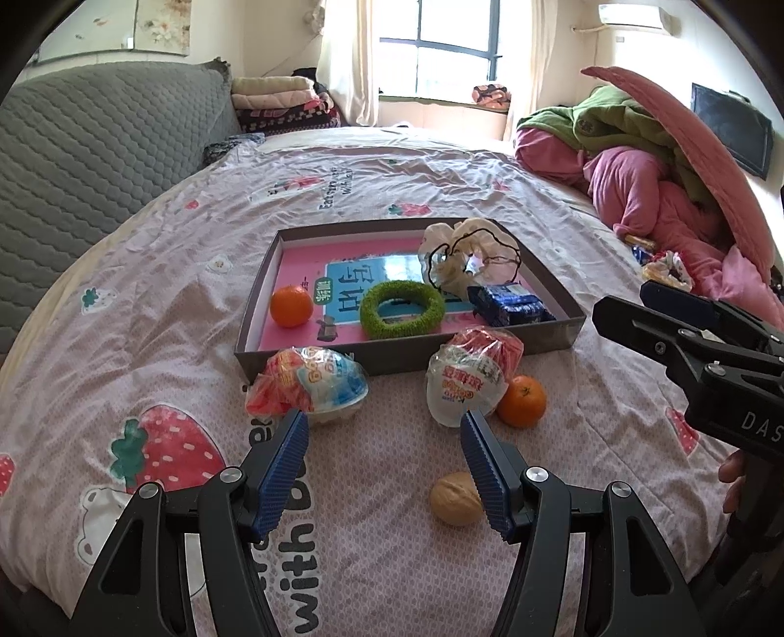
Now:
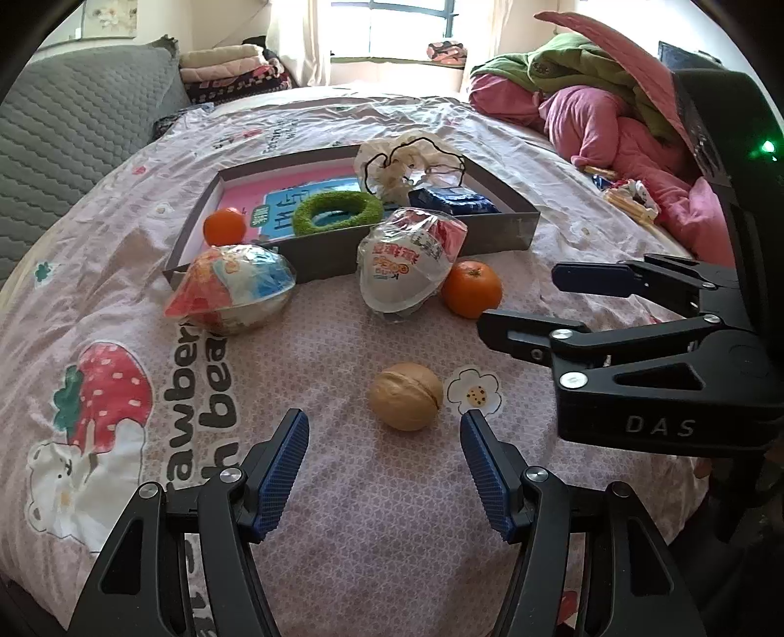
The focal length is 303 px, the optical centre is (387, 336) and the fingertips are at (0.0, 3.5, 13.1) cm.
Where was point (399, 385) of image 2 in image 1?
[456, 494]
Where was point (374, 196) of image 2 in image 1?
[436, 290]
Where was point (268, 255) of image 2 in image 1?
[346, 363]
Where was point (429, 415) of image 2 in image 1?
[476, 515]
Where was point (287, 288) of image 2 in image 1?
[362, 396]
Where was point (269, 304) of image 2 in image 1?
[347, 411]
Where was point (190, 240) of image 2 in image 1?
[255, 312]
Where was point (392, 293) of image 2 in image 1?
[456, 413]
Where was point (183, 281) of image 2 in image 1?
[264, 380]
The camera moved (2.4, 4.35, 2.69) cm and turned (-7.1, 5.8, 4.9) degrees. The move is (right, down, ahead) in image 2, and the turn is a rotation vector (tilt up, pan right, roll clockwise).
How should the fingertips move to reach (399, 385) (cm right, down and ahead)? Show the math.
In image 1: (456, 494)
Lens distortion: too large to triangulate
Depth ~ 13.3 cm
Right of the camera = (x - centre x) * depth / focal length = (399 - 387) * 13.3 / 303 = 0.5 cm
Down from the camera = (y - centre y) * depth / focal length = (385 - 336) * 13.3 / 303 = 2.2 cm
Offset = (right, down, depth) - fingertips = (0.5, 2.2, 13.3) - (0.0, 3.5, 13.1) = (0.5, -1.3, 0.2) cm
Between the fingers? maybe
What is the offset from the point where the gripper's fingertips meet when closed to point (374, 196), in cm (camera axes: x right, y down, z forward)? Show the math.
In image 1: (436, 290)
Lens distortion: too large to triangulate
Depth ~ 24.1 cm
Right of the camera ~ -1.1 cm
Down from the camera ~ -12.0 cm
Offset = (right, down, depth) - fingertips = (-1.1, -12.0, 24.1) - (0.0, 3.5, 13.1) = (-1.1, -15.5, 11.0) cm
Between the fingers? no
